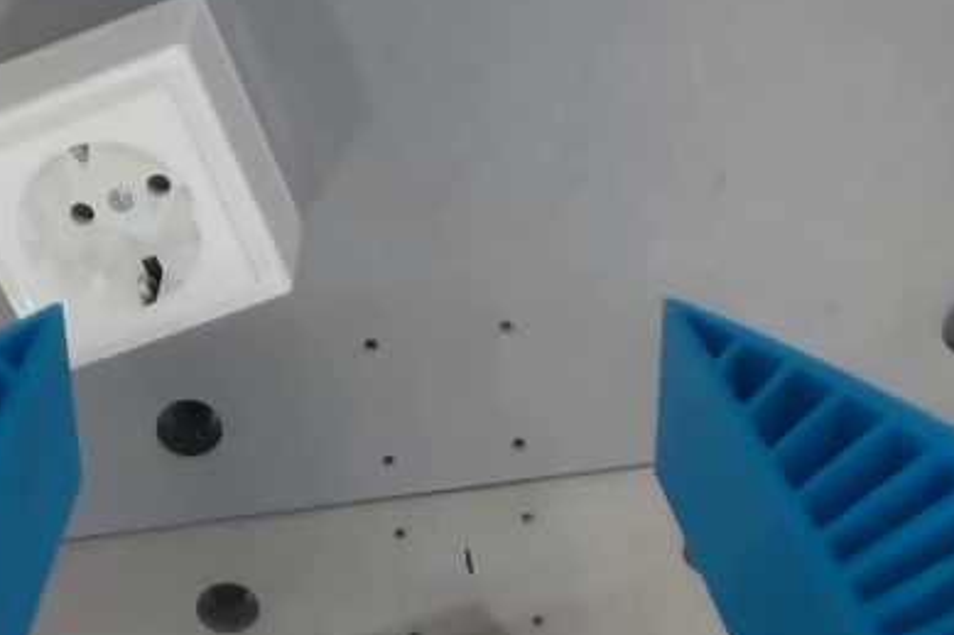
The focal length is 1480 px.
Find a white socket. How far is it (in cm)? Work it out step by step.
Position in the image: (104, 165)
Opposite edges: (59, 42), (170, 332)
Apparent size = sqrt((170 - 59)^2 + (332 - 42)^2) = 311 px
True size ≈ 7.4 cm
Depth = focal length * true size / apparent size = 1480 * 7.4 / 311 = 35.2 cm
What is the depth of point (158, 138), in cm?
31.5
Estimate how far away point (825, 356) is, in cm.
39.8
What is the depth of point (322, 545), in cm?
42.1
